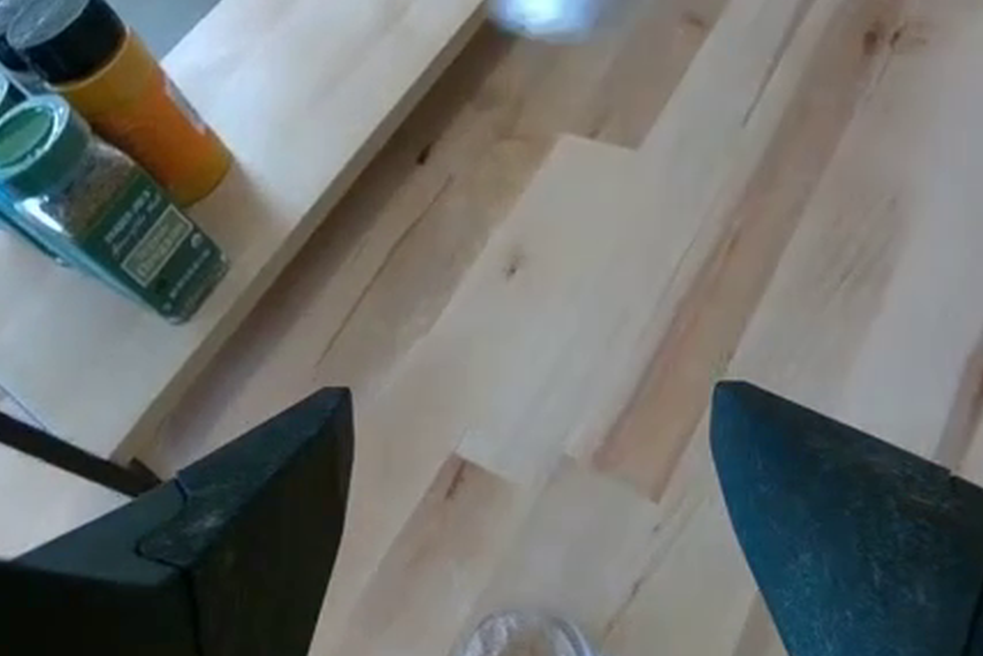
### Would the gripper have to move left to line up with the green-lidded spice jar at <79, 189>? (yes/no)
yes

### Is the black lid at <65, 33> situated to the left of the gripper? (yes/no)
yes

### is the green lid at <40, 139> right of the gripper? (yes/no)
no

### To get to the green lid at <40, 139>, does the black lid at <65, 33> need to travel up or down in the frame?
down

